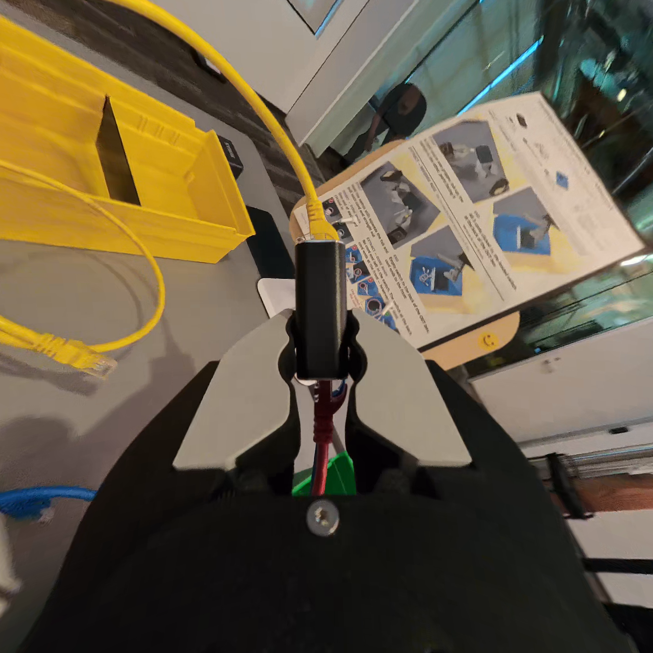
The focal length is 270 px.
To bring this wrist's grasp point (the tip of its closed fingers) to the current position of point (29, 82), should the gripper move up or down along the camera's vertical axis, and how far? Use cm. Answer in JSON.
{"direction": "up", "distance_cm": 27.6}

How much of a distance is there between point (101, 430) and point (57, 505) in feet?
0.209

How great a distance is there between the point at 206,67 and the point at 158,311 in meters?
2.989

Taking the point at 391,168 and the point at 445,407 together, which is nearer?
the point at 445,407

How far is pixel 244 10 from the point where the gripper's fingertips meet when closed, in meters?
3.318

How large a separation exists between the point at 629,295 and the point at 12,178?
4502 mm

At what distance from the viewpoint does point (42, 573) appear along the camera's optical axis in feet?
0.697

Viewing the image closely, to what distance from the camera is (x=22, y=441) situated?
23.4cm

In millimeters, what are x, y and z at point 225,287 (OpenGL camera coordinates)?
(-172, 67, -468)

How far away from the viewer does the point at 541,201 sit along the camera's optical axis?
36.9 cm

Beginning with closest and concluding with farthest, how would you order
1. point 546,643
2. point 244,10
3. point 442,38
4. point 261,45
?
point 546,643, point 244,10, point 261,45, point 442,38

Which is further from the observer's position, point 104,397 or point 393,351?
point 104,397

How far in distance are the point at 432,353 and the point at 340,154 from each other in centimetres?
452.0

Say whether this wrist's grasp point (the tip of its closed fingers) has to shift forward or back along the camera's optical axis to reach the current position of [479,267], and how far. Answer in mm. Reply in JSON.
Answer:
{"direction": "forward", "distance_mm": 224}

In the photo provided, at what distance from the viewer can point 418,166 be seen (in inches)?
15.72

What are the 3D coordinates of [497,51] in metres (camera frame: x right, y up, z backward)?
(2.317, 3.720, -3.707)

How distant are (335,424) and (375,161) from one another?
0.450 meters

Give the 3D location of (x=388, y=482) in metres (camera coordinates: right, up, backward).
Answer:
(0.013, -0.033, -0.059)

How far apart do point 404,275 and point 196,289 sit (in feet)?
1.035

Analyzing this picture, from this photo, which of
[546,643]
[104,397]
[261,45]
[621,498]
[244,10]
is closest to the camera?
[546,643]

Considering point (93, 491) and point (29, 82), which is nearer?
point (93, 491)

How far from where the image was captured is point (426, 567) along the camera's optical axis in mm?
44

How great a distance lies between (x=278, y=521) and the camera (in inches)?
1.95

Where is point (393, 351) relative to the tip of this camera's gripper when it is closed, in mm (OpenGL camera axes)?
(26, -16, 47)

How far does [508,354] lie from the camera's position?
3488mm

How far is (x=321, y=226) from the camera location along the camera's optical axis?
0.427 feet

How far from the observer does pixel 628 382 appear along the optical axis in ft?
9.444
